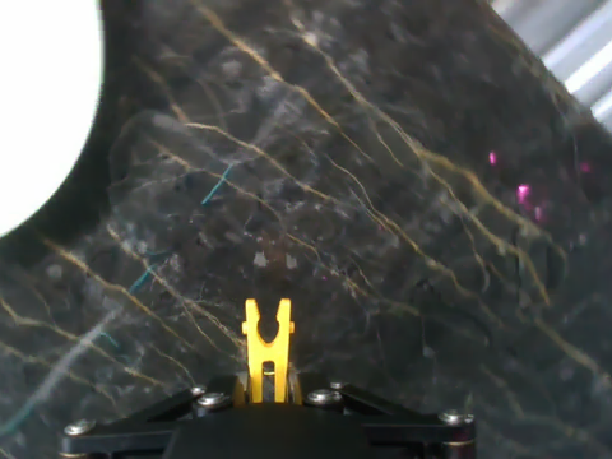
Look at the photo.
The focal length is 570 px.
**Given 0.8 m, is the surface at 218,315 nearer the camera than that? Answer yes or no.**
Yes

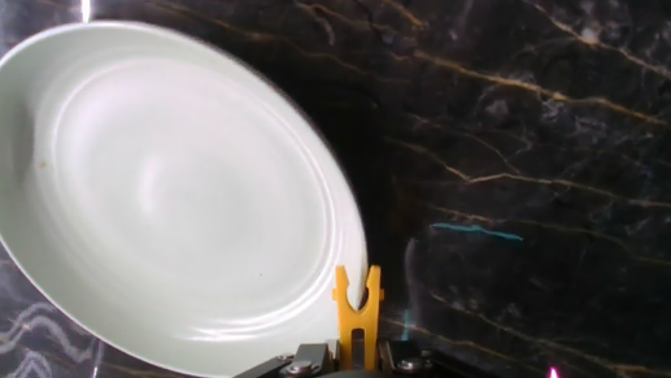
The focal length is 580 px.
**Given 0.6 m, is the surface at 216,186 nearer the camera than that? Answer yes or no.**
Yes

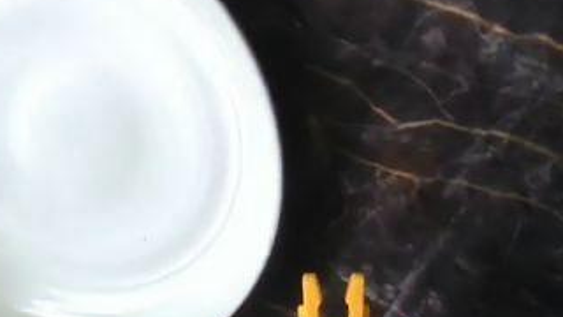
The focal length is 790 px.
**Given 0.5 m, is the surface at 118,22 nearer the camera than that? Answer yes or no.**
Yes

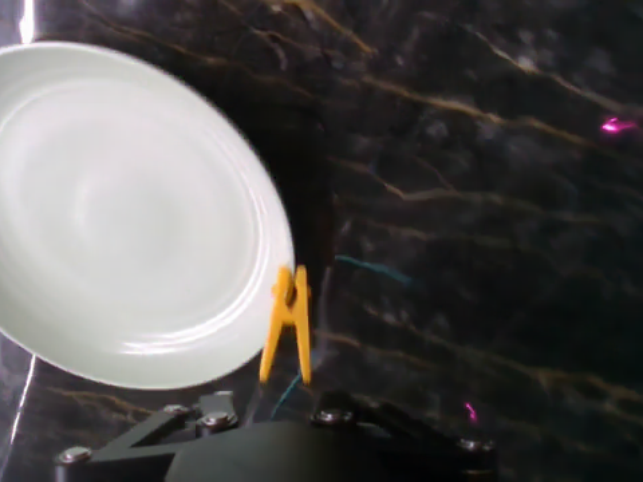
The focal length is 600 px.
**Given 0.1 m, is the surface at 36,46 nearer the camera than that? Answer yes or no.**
No

